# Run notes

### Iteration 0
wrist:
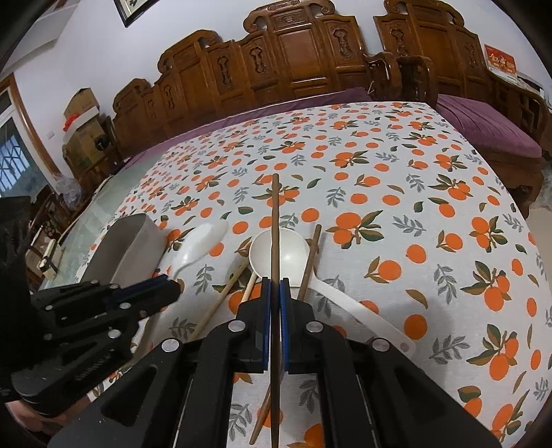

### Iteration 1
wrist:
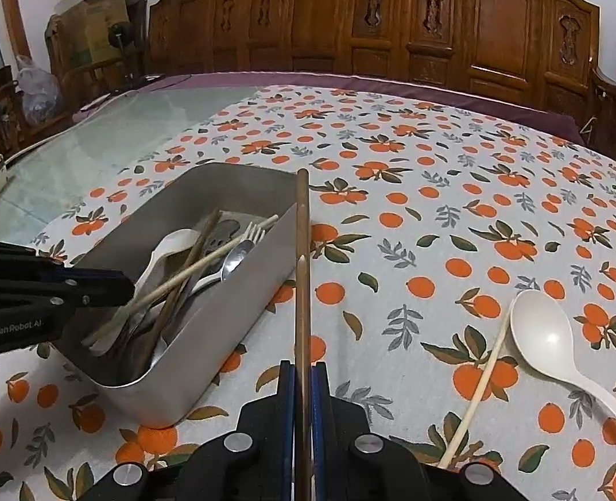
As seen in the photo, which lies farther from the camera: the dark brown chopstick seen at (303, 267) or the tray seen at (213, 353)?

tray

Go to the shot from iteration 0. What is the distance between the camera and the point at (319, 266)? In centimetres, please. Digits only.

19.5

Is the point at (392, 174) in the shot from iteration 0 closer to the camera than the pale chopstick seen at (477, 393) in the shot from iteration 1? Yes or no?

No.

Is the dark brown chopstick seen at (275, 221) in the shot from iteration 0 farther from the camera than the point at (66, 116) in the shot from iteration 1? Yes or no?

No.

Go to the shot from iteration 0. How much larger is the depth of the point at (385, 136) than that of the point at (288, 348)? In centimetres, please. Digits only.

24.0

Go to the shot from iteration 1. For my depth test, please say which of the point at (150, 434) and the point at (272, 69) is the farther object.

point at (272, 69)

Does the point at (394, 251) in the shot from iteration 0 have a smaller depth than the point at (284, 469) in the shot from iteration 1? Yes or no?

No.

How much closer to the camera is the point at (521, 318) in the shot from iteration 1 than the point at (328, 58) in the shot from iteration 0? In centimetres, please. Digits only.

61.8

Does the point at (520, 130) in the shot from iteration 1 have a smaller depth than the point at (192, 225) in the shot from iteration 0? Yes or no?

No.

